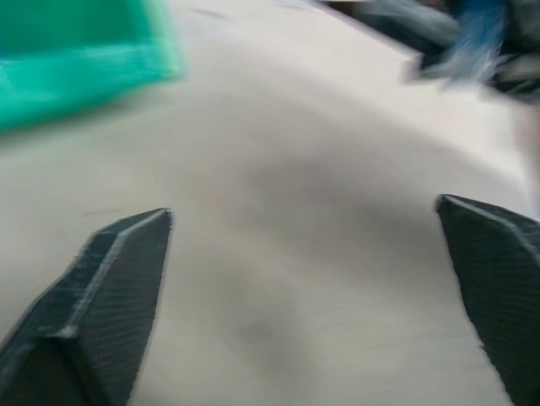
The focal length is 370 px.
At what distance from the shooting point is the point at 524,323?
65mm

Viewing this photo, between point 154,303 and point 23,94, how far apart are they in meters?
0.158

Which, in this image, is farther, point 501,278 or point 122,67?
point 122,67

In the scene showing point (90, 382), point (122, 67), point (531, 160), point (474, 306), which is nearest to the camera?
point (90, 382)

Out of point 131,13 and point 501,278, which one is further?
point 131,13

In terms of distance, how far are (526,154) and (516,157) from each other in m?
0.028

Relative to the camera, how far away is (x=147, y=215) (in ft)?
0.292

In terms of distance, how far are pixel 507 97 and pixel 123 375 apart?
16.5cm

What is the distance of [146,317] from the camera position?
0.081m

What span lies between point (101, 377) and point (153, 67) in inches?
8.82

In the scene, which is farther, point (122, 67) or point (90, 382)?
point (122, 67)

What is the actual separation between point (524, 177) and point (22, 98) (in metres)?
0.416

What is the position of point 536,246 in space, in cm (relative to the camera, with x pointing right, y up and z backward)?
(4.8, -0.8, -6.5)

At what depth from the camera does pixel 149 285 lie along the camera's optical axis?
8.3 cm

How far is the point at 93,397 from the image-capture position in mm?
61

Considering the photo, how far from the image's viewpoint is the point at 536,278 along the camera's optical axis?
0.205 feet

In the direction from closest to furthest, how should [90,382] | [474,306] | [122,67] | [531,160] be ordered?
[90,382]
[474,306]
[122,67]
[531,160]

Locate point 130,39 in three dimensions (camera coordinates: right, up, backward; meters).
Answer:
(-0.092, 0.108, -0.240)

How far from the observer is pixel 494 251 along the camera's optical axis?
7.4 centimetres

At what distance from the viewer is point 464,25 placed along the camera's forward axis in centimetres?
15.2

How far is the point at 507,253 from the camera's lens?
0.070m

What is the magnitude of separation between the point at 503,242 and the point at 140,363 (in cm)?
7.7

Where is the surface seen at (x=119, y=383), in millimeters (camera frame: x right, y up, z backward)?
(-27, -33, -67)
